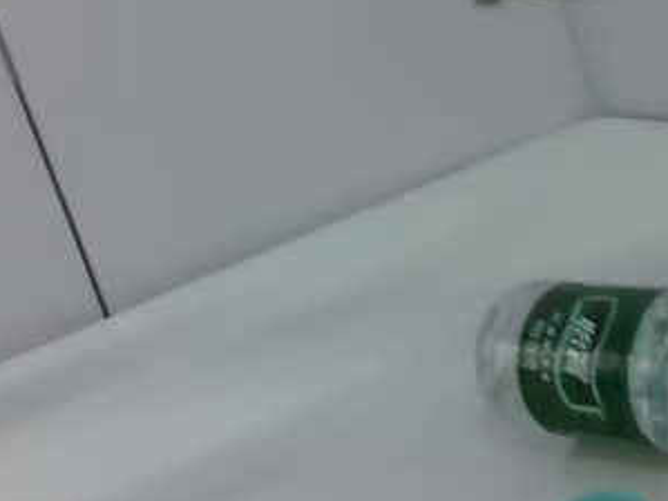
- range to pixel column 374, row 459: 23.0 in
- camera range to pixel column 418, row 289: 30.9 in
- estimated depth of pixel column 130, row 233: 37.3 in
- pixel column 329, row 457 distance from viewpoint: 23.7 in
- depth of pixel column 79, row 401: 31.0 in
